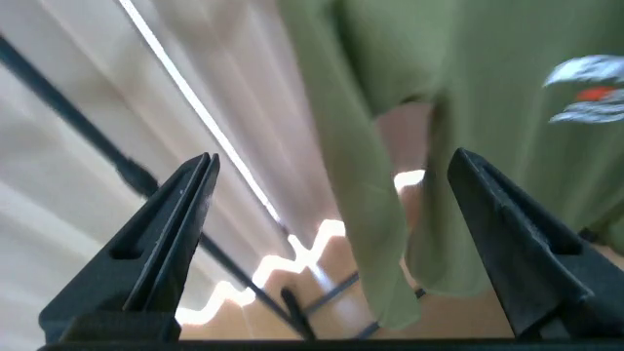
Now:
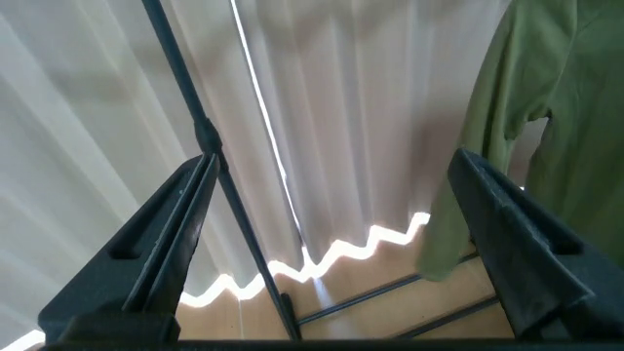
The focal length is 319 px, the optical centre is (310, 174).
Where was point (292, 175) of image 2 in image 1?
[256, 174]
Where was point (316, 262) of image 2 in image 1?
[308, 248]
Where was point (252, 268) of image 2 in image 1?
[245, 272]
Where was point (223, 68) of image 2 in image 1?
[147, 85]
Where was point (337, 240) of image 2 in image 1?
[325, 220]
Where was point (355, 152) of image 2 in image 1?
[316, 134]
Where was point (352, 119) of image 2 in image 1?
[303, 102]
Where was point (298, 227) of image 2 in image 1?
[279, 221]
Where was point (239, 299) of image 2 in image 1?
[241, 307]
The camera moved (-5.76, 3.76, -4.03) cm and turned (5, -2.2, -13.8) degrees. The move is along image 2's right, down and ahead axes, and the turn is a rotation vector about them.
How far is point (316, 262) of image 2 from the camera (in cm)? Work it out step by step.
In image 1: (308, 248)
Lens distortion: small
With the camera's turn undone = (308, 248) rotated by (-5, 2.2, 13.8) degrees = (299, 276)
Disparity in x = 299 - 316 = -17 px
Pixels from centre = 299 - 310 = -11 px
Depth = (focal length * move right - pixels from centre * move ahead) / disparity = (319 * (-5.76) - (-11) * (-4.03)) / (-17) = (-1837.44 - 44.33) / (-17) = -1881.77 / (-17) = 110.7 cm
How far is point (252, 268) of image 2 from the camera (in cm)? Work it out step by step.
In image 1: (245, 272)
Lens distortion: small
With the camera's turn undone = (245, 272) rotated by (-5, 2.2, 13.8) degrees = (231, 285)
Disparity in x = 231 - 252 = -21 px
Pixels from centre = 231 - 310 = -79 px
Depth = (focal length * move right - pixels from centre * move ahead) / disparity = (319 * (-5.76) - (-79) * (-4.03)) / (-21) = (-1837.44 - 318.37) / (-21) = -2155.81 / (-21) = 102.7 cm
